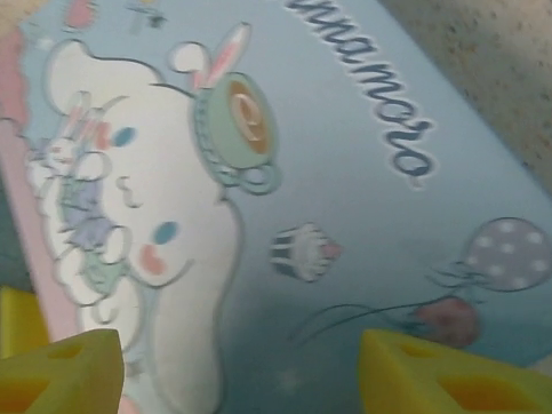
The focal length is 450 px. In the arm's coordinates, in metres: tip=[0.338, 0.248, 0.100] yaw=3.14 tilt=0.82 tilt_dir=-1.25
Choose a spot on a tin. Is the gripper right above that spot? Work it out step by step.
Tin: pixel (345, 193)
Where the gripper would land: (261, 347)
Offset right in the picture: about 0.023 m
Offset up in the picture: about 0.035 m
Picture right, in the arm's axes = (cos(yaw), sin(yaw)) = (cos(3.14), sin(3.14)) = (-1.000, 0.002)
Picture up, in the arm's axes = (-sin(yaw), cos(yaw)) = (-0.002, -1.000)
Move = offset right * picture right + offset up * picture up = 0.023 * (-1.000, 0.002) + 0.035 * (-0.002, -1.000) = (-0.023, -0.035) m
Target = tip + move = (0.338, 0.248) + (-0.023, -0.035) = (0.315, 0.213) m
Distance to move = sqrt((-0.023)^2 + (-0.035)^2) = 0.042 m
Lined up (within 0.02 m)? 0.042 >= 0.02, so no
